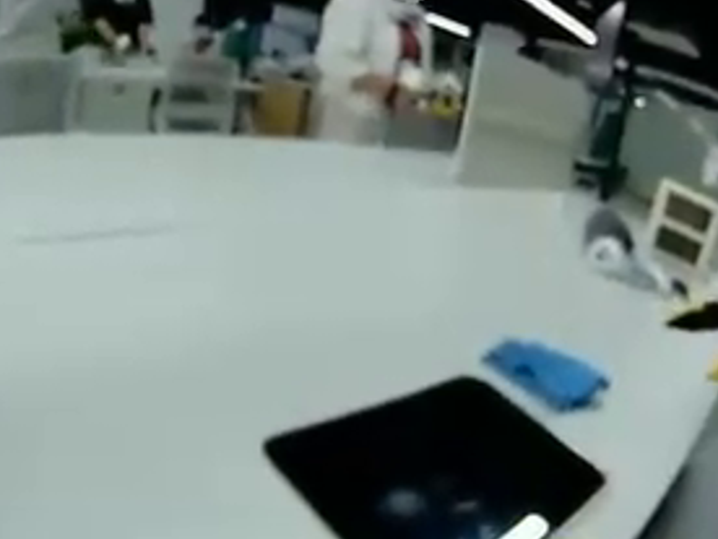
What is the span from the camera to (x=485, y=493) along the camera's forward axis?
1.110 feet

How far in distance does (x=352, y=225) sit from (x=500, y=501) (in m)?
0.566

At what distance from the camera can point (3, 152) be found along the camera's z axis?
0.869m

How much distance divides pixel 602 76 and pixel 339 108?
3.731ft

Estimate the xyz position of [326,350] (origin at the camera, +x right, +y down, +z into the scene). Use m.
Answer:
(-0.027, 0.069, 0.473)

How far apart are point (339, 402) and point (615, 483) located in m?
0.240

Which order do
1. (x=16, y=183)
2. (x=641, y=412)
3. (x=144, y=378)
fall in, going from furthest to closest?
(x=16, y=183) > (x=641, y=412) > (x=144, y=378)

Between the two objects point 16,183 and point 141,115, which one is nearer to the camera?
point 16,183

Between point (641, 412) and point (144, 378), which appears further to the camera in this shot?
point (641, 412)

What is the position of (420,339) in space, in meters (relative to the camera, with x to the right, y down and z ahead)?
(0.061, 0.067, 0.537)

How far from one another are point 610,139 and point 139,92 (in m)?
2.451

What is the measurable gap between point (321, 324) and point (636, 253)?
0.788m

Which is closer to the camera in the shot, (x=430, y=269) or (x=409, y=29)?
(x=430, y=269)

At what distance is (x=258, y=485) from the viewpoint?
30.1 centimetres

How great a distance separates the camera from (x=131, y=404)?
0.335 meters

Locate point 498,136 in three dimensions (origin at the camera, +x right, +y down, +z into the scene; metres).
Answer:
(0.385, -0.349, 1.426)

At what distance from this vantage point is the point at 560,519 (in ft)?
1.087

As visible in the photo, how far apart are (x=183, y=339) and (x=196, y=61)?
3.249 meters

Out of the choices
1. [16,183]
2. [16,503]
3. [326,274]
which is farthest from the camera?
[16,183]

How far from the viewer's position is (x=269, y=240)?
69.0 cm

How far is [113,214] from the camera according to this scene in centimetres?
66.1

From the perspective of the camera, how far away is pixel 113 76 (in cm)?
274.6

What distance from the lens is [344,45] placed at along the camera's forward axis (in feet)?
6.040
